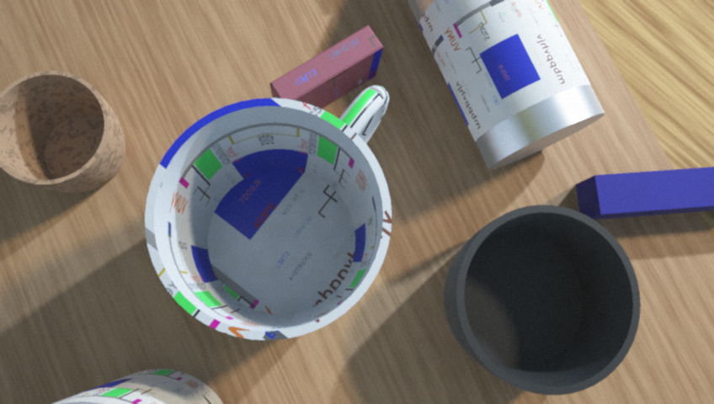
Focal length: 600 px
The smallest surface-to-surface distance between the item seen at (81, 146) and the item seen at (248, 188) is 4.2 cm.
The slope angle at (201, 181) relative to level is 87°.
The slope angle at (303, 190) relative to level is 0°.
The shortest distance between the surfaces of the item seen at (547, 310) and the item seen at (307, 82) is 9.7 cm.
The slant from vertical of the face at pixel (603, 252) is 3°.
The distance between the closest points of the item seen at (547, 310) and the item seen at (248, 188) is 3.8 cm.
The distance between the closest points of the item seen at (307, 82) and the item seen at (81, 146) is 7.3 cm.
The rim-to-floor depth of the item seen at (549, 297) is 4.3 cm.
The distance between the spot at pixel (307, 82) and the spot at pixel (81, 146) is 12.3 cm.
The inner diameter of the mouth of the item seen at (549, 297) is 7.6 cm.
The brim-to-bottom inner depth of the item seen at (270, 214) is 8.4 cm.
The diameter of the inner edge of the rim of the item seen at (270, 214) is 8.3 cm.
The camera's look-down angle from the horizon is 79°.
